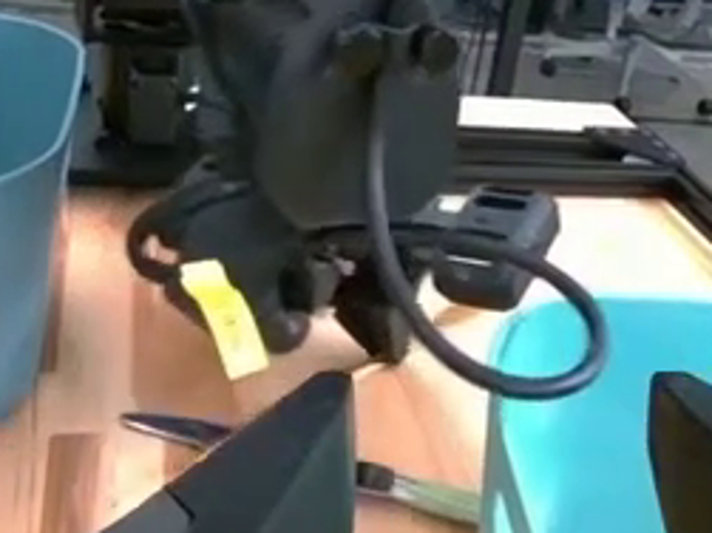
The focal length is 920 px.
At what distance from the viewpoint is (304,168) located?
0.265 m

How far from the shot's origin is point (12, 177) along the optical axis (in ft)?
1.025

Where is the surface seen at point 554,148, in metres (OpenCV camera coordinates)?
(0.151, -0.089, 0.684)

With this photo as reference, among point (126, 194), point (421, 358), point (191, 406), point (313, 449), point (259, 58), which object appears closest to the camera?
point (313, 449)

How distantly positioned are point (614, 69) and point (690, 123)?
349 millimetres

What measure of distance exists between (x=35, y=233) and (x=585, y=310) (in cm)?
19.6

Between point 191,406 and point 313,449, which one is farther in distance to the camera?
point 191,406

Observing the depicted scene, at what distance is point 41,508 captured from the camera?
13.91 inches

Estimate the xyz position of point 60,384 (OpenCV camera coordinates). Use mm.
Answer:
(-128, 51, 415)

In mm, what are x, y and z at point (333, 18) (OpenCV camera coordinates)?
(-6, -70, 259)

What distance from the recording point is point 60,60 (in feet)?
1.437

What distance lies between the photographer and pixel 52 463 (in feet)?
1.226

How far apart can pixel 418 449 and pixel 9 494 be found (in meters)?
0.166

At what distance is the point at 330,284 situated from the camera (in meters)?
0.353

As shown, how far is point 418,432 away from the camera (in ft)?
1.376

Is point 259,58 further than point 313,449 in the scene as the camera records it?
Yes

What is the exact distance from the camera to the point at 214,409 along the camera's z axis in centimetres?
41.2

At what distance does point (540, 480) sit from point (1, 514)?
0.648 feet

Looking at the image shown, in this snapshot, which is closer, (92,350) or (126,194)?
(92,350)

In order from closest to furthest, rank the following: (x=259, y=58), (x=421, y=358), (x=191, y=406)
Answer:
(x=259, y=58), (x=191, y=406), (x=421, y=358)

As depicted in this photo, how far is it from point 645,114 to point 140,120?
3014 millimetres

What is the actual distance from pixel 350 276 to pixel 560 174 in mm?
311

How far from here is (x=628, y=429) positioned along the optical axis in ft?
1.054
